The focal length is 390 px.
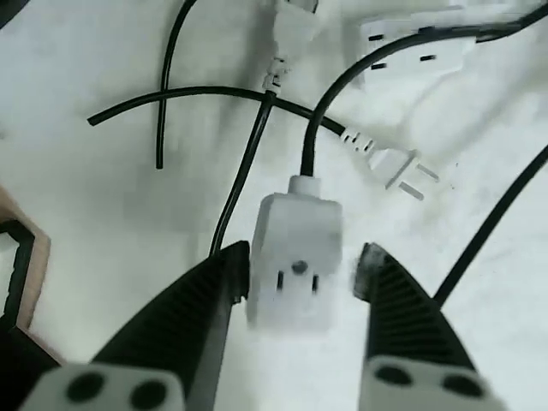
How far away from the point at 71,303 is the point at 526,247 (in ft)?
0.857

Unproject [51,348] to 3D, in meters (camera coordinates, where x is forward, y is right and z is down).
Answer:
(0.234, -0.130, 0.089)

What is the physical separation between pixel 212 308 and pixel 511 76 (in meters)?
0.190

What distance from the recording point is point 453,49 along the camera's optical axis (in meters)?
0.175

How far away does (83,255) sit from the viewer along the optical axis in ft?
0.720

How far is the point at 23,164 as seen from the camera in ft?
0.676

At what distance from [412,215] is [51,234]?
19.9 cm

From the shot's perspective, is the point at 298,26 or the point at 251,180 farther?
the point at 251,180

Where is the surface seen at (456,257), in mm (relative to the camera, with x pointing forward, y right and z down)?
(221, 106, 33)

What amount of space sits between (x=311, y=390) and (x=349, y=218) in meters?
0.113

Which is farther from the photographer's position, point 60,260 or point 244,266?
point 60,260

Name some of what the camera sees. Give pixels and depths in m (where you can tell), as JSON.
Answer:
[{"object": "loose white two-prong plug", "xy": [402, 171], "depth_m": 0.208}, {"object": "white outlet socket", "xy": [294, 231]}]

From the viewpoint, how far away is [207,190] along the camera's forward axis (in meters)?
0.211

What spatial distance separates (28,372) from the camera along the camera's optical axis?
22.0cm

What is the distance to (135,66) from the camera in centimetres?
19.6

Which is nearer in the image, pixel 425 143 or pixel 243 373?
pixel 425 143

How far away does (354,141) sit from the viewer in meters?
0.204

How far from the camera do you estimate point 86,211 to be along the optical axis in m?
0.214
